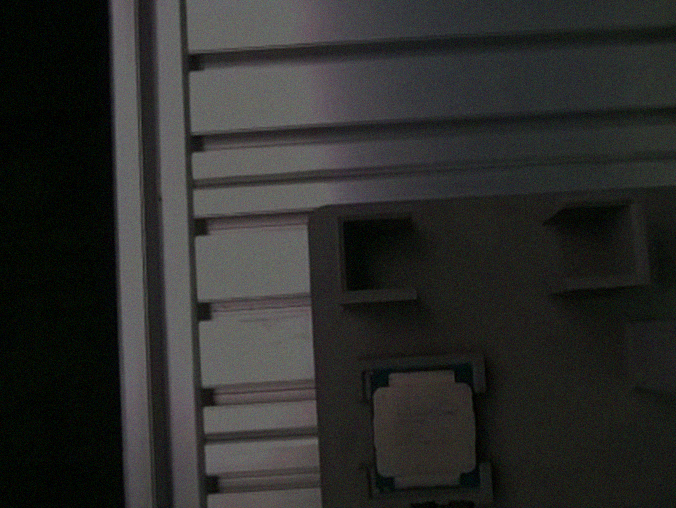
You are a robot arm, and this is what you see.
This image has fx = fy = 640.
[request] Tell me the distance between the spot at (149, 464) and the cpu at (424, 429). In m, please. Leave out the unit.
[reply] 0.129
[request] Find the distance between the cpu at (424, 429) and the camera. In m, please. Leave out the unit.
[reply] 0.266
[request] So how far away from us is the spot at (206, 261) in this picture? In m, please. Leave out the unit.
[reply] 0.307
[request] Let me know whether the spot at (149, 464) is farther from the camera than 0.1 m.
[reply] yes
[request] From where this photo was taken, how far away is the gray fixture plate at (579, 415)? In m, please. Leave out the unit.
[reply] 0.275
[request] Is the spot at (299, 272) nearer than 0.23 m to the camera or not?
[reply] no
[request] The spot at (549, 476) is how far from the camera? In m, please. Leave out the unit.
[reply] 0.274
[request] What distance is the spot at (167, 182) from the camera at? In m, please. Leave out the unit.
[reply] 0.312
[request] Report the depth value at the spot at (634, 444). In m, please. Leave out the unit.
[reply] 0.271
